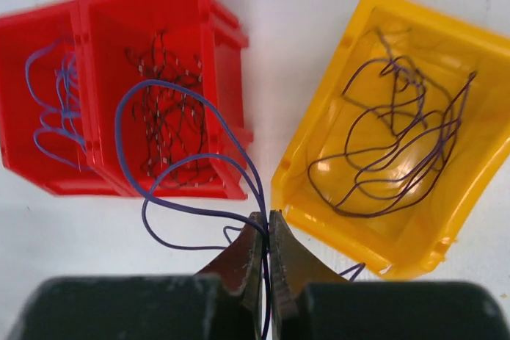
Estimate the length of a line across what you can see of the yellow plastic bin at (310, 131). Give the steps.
Physical size: about 17.5 cm
Opposite edges: (339, 251), (470, 24)
Apparent size = sqrt((470 - 339)^2 + (251 - 24)^2) = 262 px
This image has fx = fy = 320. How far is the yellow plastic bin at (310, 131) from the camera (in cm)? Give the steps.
Depth = focal length * physical size / apparent size = 320 * 17.5 / 262 = 21.4 cm
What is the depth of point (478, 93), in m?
0.226
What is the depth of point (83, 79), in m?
0.269
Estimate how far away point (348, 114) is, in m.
0.275
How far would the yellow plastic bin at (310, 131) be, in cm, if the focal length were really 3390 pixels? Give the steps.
Depth = focal length * physical size / apparent size = 3390 * 17.5 / 262 = 226.4 cm
